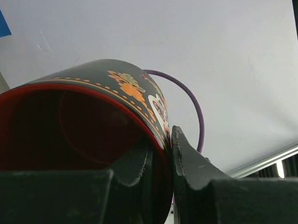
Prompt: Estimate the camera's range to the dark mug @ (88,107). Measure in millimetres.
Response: 192 millimetres

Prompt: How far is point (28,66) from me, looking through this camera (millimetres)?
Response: 685 millimetres

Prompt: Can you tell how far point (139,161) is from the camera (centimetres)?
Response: 9.0 centimetres

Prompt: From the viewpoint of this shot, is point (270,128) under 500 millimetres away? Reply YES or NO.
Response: NO

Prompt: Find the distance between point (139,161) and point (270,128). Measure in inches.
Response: 36.5 inches

